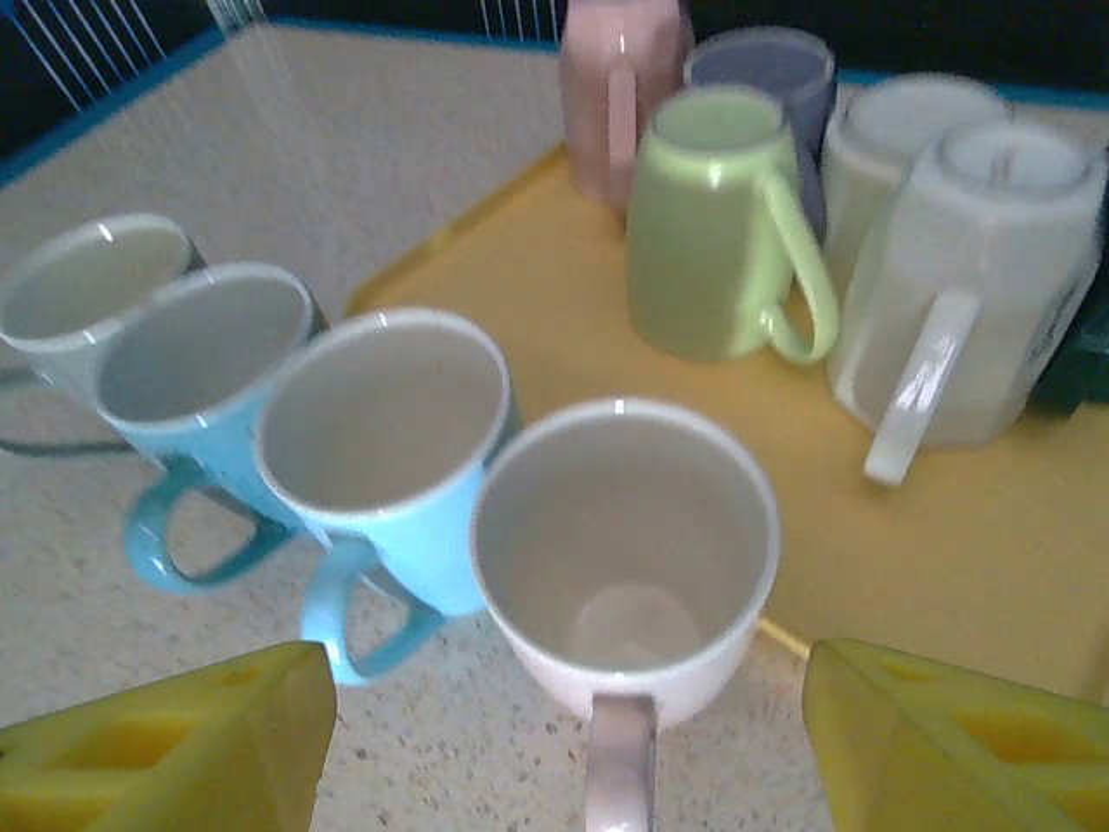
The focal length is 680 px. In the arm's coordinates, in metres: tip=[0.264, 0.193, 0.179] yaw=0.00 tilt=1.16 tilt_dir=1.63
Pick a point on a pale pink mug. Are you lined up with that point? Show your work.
Pale pink mug: pixel (624, 555)
Where the gripper would land if lowered vertically: (610, 794)
Error right in the image ≈ 0.005 m
Error up in the image ≈ 0.096 m
Image right, in the arm's axes = (cos(yaw), sin(yaw)) = (cos(0.00), sin(0.00)) = (1.000, 0.000)
Image up, in the arm's axes = (-sin(yaw), cos(yaw)) = (0.000, 1.000)
Move = error right · image right + error up · image up = 0.005 · (1.000, 0.000) + 0.096 · (0.000, 1.000) = (0.005, 0.096) m
Goal = tip + move = (0.264, 0.193) + (0.005, 0.096) = (0.269, 0.289) m
Length of the move = √(0.005² + 0.096²) = 0.096 m
Lined up (within 0.02 m)? 0.096 ≥ 0.02, so no
